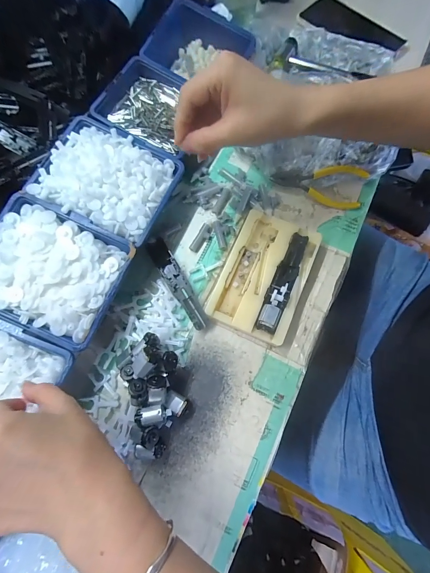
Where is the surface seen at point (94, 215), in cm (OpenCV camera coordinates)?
(-12.6, -7.5, 28.6)

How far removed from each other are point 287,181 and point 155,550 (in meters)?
0.369

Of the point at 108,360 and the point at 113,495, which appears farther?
the point at 108,360

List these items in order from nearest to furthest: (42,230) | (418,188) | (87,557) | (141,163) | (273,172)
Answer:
(87,557), (42,230), (141,163), (273,172), (418,188)

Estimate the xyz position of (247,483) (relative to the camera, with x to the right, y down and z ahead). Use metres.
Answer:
(0.032, 0.193, 0.266)

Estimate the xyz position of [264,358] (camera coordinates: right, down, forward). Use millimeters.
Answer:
(54, 78, 298)

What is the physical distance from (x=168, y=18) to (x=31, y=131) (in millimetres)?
238

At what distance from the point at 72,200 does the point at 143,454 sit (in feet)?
0.869

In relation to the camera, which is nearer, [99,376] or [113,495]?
[113,495]

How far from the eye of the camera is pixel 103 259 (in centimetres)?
29.0

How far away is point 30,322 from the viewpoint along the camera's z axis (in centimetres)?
26.8

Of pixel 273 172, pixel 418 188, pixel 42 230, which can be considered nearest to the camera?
pixel 42 230

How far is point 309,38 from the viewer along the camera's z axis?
0.388 meters

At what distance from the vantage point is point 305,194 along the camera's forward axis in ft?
1.156

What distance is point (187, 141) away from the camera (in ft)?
0.806

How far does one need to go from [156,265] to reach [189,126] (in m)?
0.154

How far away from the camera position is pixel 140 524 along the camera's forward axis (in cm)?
16.8

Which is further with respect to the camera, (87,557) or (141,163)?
(141,163)

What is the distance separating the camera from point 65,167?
0.939 feet

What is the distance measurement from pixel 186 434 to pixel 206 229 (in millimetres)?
229

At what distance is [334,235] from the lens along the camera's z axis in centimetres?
33.6

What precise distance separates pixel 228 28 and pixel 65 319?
1.388ft

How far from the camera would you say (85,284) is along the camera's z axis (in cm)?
27.5
